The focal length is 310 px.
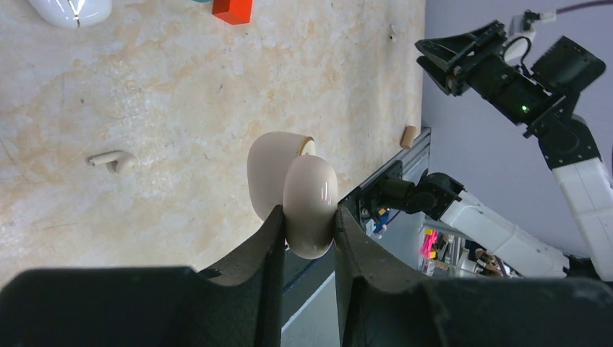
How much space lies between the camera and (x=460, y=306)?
3.3 centimetres

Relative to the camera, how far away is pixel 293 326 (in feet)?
1.598

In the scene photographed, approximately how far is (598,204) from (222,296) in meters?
0.562

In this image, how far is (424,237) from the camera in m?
1.000

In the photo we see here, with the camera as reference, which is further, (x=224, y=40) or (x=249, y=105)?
(x=249, y=105)

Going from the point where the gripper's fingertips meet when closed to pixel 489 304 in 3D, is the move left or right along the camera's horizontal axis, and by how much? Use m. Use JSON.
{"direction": "right", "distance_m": 0.018}

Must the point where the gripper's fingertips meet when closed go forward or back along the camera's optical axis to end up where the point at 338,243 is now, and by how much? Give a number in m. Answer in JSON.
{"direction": "back", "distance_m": 0.036}

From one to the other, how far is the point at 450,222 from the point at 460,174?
365mm

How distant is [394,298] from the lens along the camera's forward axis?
0.148ft

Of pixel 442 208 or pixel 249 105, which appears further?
pixel 442 208

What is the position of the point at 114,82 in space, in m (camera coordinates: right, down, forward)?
(-0.151, -0.070, 0.237)

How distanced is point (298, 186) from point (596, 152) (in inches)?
18.96

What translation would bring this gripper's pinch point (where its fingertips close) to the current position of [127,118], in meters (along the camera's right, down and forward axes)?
(-0.148, -0.063, 0.100)

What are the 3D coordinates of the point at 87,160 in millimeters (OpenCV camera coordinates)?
(-168, -10, 232)

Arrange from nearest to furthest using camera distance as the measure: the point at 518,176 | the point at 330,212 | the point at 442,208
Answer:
1. the point at 330,212
2. the point at 442,208
3. the point at 518,176

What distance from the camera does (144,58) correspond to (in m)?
0.252

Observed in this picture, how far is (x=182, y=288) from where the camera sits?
1.28 inches

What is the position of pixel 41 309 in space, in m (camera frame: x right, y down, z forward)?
(-0.026, 0.013, 0.030)

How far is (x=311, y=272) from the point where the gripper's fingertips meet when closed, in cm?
38.1

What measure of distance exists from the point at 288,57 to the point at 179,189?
203 mm

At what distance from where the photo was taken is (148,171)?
271 millimetres

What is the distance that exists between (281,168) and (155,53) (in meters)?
0.194

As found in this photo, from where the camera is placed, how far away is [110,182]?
0.248 meters

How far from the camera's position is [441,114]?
82.8 cm

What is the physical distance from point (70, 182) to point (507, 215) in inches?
36.75

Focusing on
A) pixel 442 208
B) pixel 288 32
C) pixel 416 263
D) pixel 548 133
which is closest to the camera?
pixel 288 32

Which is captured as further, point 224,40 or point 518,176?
point 518,176
